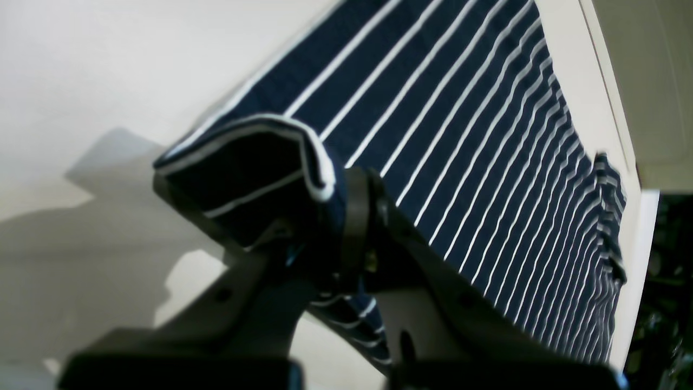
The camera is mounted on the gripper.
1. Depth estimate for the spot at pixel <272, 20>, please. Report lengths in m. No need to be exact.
about 0.19 m
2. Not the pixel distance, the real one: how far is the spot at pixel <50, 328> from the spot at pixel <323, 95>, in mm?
about 192 mm
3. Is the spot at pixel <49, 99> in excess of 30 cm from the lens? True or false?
false
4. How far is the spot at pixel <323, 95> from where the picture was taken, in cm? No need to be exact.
about 20 cm
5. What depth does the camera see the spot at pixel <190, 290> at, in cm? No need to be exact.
about 17 cm
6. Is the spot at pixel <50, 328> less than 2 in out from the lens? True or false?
false
